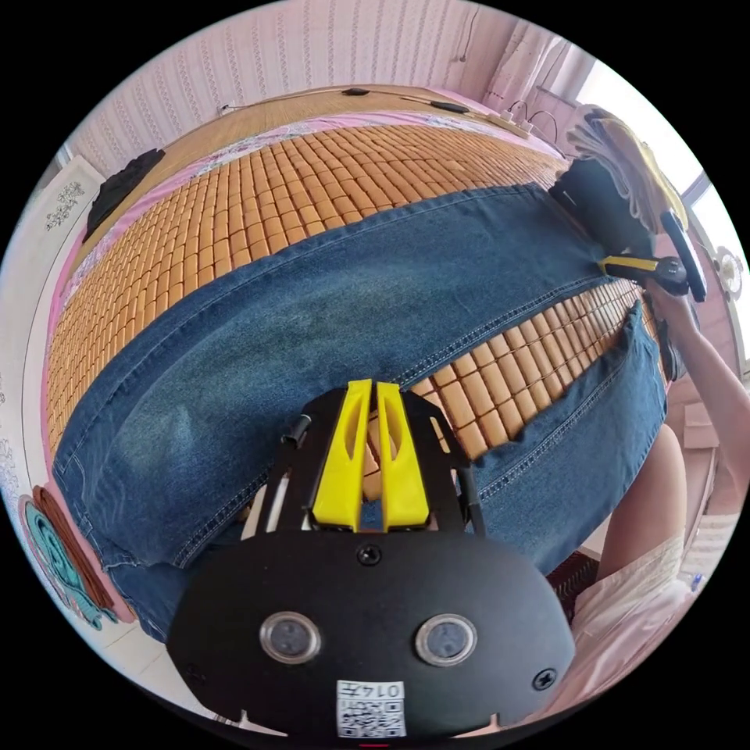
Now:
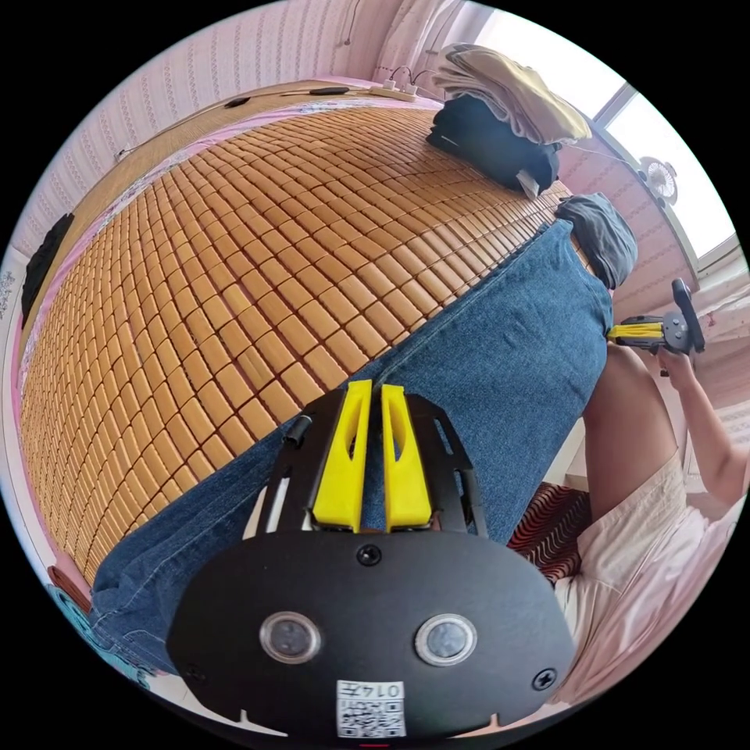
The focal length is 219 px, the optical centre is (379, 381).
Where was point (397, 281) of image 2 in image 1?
[530, 340]
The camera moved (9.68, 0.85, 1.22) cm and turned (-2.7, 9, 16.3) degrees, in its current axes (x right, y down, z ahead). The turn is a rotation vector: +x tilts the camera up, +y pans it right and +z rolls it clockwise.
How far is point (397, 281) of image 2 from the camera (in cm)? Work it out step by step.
Match in image 1: (530, 340)
Lens distortion: too large to triangulate
Depth ≈ 22.0 cm
